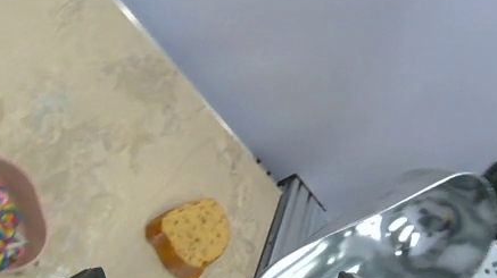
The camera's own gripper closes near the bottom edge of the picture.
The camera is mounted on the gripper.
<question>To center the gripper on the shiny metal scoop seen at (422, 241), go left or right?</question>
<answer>Right.</answer>
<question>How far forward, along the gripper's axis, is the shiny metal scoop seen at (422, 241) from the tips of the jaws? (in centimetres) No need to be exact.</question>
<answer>3 centimetres.</answer>
